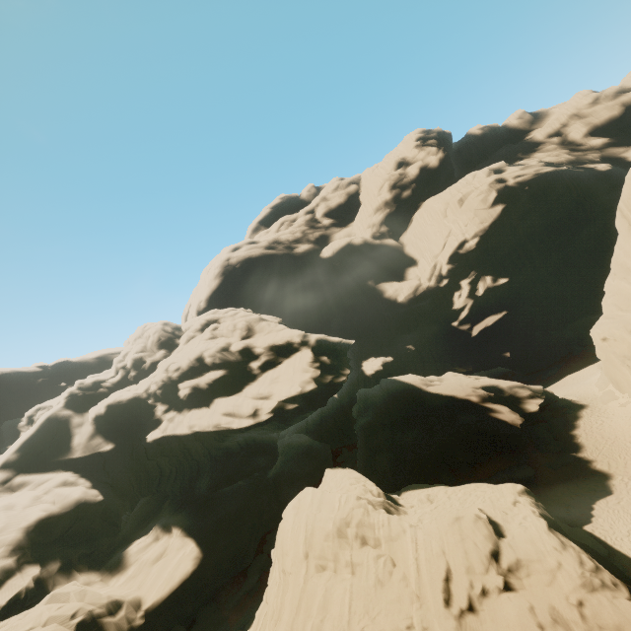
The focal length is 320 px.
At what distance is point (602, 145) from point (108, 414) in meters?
108

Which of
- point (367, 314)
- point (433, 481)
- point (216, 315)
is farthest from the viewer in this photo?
point (367, 314)

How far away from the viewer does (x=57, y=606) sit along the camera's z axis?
61.5ft

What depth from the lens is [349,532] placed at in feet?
49.3

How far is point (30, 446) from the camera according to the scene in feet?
108

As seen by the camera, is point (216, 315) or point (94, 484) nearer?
point (94, 484)

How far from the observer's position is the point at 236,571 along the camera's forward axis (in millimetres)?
26281

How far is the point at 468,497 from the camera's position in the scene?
17375 millimetres

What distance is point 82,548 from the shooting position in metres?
24.7

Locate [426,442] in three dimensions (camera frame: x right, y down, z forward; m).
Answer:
(10.87, 12.42, 30.92)

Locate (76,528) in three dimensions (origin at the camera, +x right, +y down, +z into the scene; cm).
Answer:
(-1961, 1751, 2588)

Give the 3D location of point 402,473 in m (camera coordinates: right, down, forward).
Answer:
(8.46, 15.34, 30.59)

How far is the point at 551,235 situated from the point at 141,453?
7347 cm

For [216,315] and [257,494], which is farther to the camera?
[216,315]

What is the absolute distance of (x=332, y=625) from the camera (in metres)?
11.5

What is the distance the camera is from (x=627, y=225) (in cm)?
3031

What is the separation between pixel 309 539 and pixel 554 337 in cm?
6046

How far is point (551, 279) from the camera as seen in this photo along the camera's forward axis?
57750 mm

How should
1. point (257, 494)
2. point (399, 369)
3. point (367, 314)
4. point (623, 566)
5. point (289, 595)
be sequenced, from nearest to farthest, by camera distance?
point (289, 595) < point (623, 566) < point (257, 494) < point (399, 369) < point (367, 314)

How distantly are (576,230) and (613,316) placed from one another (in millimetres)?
33992

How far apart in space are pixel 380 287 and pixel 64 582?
6586 cm

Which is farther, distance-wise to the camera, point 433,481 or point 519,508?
point 433,481

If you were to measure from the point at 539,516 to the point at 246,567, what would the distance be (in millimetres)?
24384
